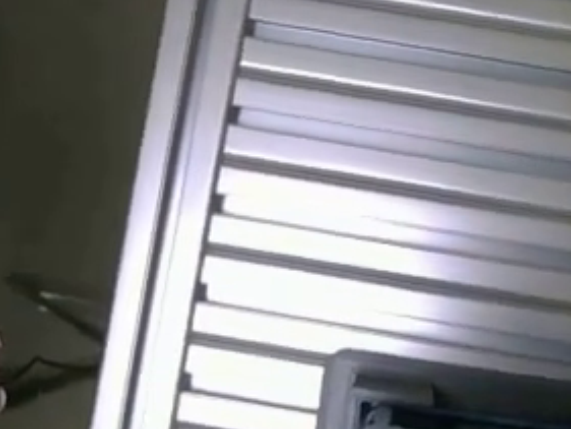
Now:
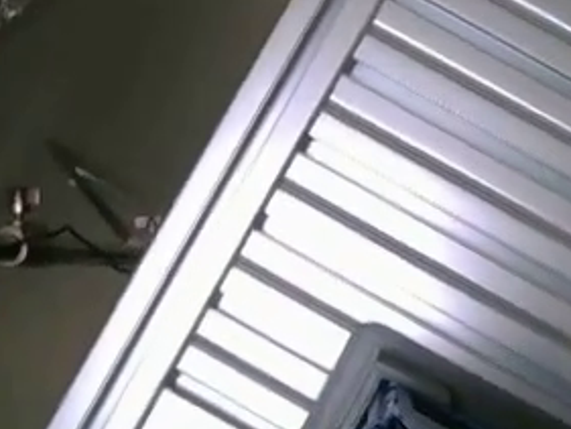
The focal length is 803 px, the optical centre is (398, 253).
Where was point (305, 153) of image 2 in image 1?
[221, 211]
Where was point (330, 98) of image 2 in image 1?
[225, 151]
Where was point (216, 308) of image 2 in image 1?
[188, 389]
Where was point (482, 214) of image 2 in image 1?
[409, 209]
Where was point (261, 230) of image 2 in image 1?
[204, 300]
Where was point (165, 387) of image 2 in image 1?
out of view
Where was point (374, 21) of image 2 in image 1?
[242, 63]
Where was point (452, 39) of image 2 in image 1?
[322, 54]
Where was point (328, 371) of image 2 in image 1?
[315, 411]
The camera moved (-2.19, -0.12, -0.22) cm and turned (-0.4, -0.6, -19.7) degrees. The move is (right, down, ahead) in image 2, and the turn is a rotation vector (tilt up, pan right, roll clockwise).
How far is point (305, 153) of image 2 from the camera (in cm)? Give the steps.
Same point in image 1: (221, 211)
Lens distortion: small
Corrected for the turn = (221, 211) rotated by (0.4, 0.6, 19.7) degrees = (255, 150)
Shift in x = 255 - 305 = -50 px
Pixels from centre = 255 - 398 = -143 px
Depth = (focal length * move right - pixels from centre * move ahead) / shift = (803 * (-2.19) - (-143) * (-0.22)) / (-50) = (-1758.57 - 31.46) / (-50) = -1790.03 / (-50) = 35.8 cm
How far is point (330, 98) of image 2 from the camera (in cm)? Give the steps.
Same point in image 1: (225, 151)
Lens distortion: small
Corrected for the turn = (225, 151) rotated by (0.4, 0.6, 19.7) degrees = (279, 95)
Shift in x = 279 - 330 = -51 px
Pixels from centre = 279 - 398 = -119 px
Depth = (focal length * move right - pixels from centre * move ahead) / shift = (803 * (-2.19) - (-119) * (-0.22)) / (-51) = (-1758.57 - 26.18) / (-51) = -1784.75 / (-51) = 35.0 cm
